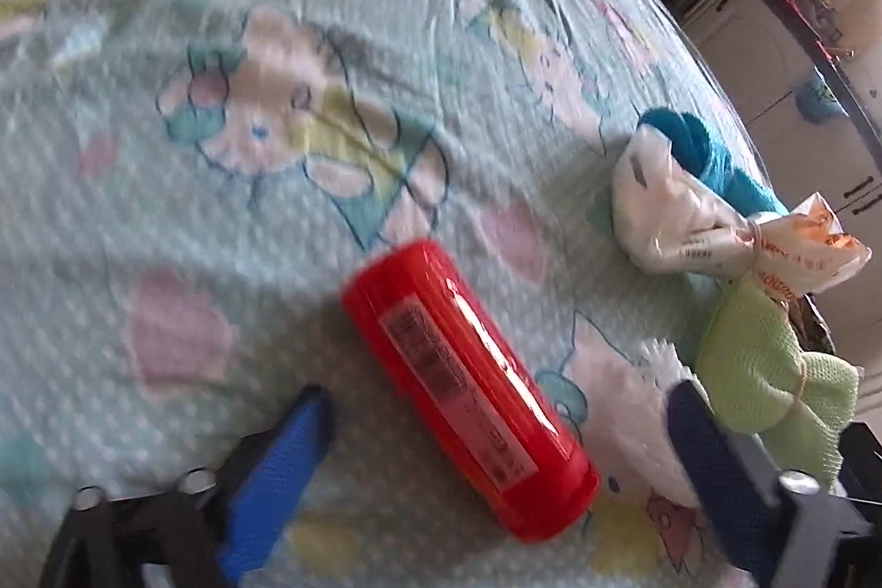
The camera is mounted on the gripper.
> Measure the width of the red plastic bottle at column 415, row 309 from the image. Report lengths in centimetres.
~2.9 centimetres.
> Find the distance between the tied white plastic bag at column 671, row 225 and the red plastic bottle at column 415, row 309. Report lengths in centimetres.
~12.6 centimetres.
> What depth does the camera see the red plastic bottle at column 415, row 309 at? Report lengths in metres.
~0.110 metres.
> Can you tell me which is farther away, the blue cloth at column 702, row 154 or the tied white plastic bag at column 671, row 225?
The blue cloth.
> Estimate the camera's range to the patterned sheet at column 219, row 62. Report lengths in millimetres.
~133 millimetres.
